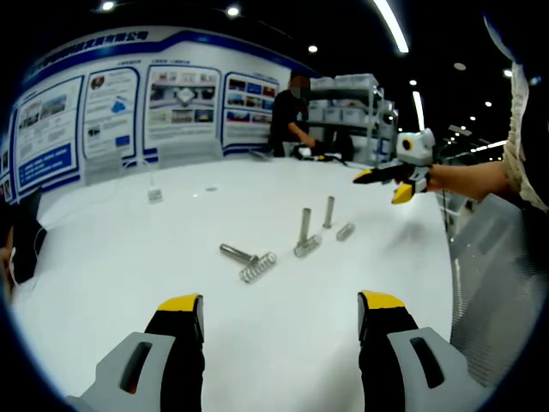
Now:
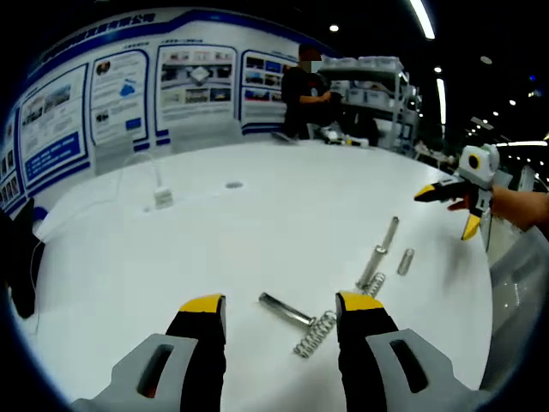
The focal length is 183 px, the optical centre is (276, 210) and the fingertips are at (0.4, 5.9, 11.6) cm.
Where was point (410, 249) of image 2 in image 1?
[351, 223]
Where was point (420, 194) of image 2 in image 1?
[358, 177]
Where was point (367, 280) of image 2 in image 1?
[303, 238]
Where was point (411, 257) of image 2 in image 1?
[351, 229]
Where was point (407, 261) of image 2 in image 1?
[345, 230]
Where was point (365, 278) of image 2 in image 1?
[302, 237]
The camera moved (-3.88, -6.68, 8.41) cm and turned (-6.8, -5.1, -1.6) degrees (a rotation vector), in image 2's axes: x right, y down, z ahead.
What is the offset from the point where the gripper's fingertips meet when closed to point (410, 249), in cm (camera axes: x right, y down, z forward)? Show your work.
Match in image 1: (351, 223)
Lens distortion: too large to triangulate
Depth by eye: about 22.2 cm
Right of the camera: about 20.6 cm
Down from the camera: about 6.0 cm
Offset = (right, down, depth) - fingertips = (20.6, 6.0, 22.2) - (0.4, 5.9, 11.6) = (20.2, 0.1, 10.6) cm
Would the fingertips close on that exact spot? no
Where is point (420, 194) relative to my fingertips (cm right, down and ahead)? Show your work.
Match in image 1: (358, 177)
Lens distortion: too large to triangulate
Depth by eye: about 22.2 cm
Right of the camera: about 22.7 cm
Down from the camera: about -2.5 cm
Offset = (right, down, depth) - fingertips = (22.7, -2.5, 22.2) - (0.4, 5.9, 11.6) = (22.3, -8.4, 10.6) cm
Would the fingertips close on that exact spot? no
